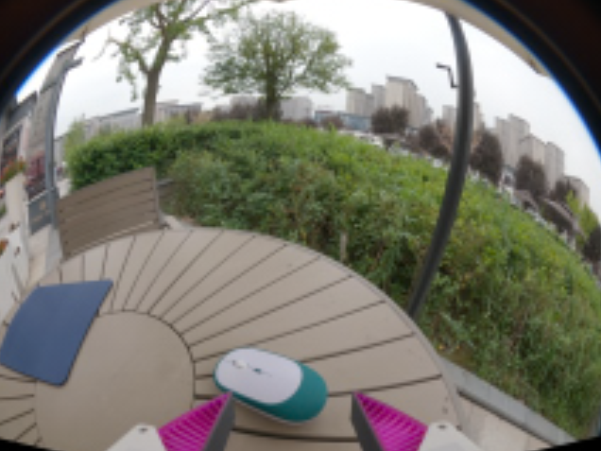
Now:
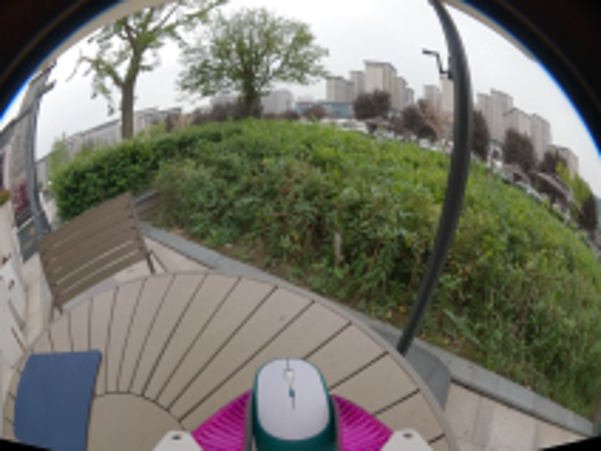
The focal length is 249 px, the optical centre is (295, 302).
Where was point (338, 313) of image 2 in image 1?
[342, 269]
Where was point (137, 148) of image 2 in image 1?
[157, 136]
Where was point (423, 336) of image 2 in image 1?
hidden
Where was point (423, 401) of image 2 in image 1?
[418, 343]
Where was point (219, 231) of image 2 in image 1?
[229, 223]
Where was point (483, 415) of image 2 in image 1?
[474, 422]
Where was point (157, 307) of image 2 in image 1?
[173, 251]
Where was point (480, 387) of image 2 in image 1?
[472, 395]
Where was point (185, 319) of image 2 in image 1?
[200, 260]
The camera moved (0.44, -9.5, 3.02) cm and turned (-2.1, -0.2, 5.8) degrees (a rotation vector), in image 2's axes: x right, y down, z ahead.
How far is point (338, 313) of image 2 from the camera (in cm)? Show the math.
In image 1: (342, 269)
Lens distortion: small
Corrected for the turn = (342, 269) rotated by (2.1, 0.2, -5.8) degrees = (339, 255)
Disparity in y = 255 - 313 = -58 px
Pixels from centre = 255 - 302 = -47 px
Depth = (focal length * move down - pixels from centre * move ahead) / disparity = (249 * (-9.5) - (-47) * 3.02) / (-58) = (-2365.5 - (-141.94)) / (-58) = -2223.56 / (-58) = 38.3 cm
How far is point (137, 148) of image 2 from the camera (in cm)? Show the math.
In image 1: (157, 136)
Lens distortion: too large to triangulate
Depth by eye ≈ 217.1 cm
